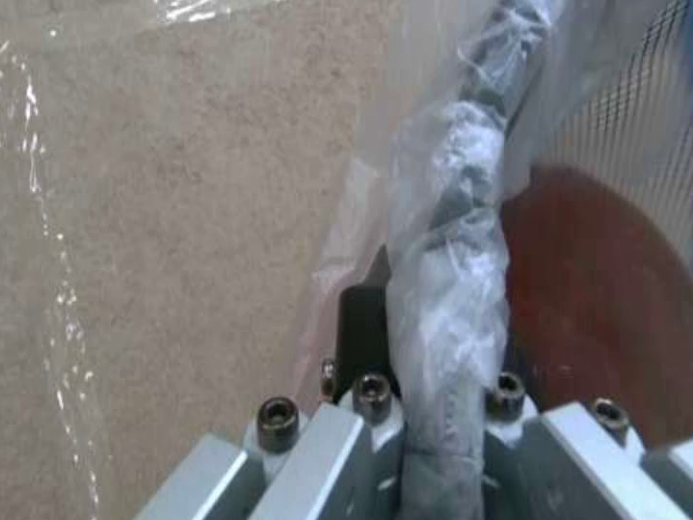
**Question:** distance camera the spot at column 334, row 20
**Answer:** 647 mm

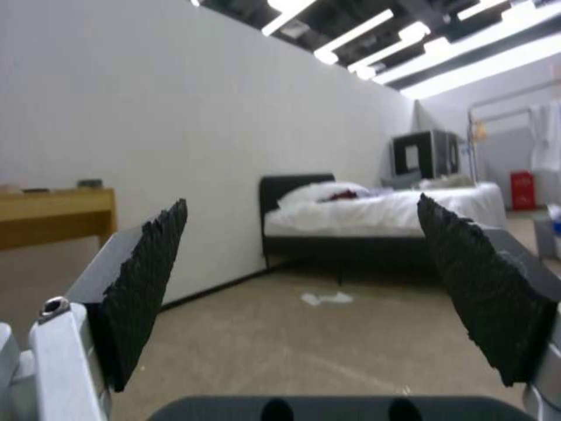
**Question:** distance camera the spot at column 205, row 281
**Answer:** 2604 mm

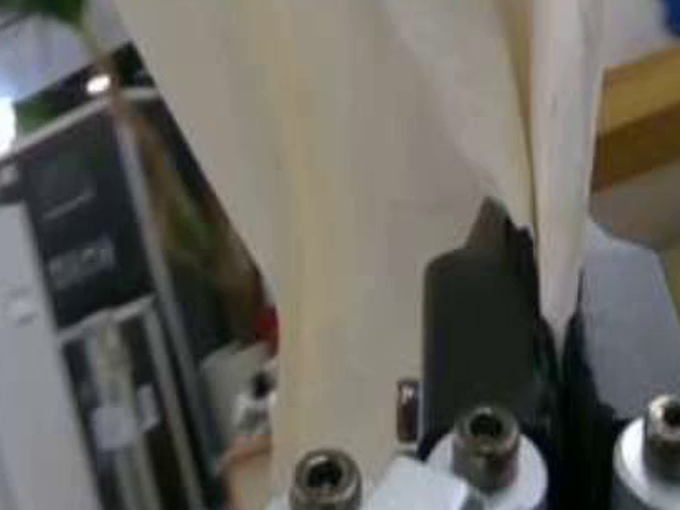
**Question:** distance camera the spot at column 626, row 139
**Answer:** 2003 mm

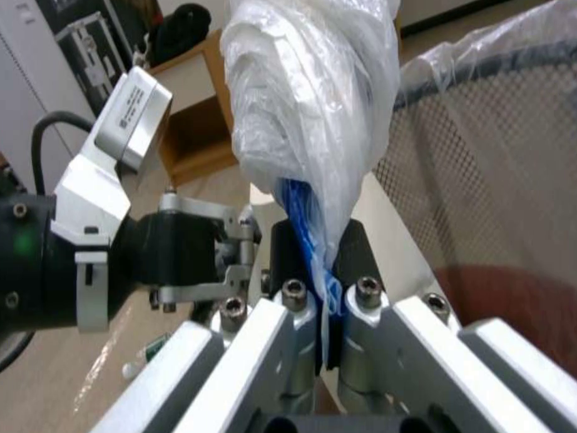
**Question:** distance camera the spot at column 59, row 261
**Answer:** 131 mm

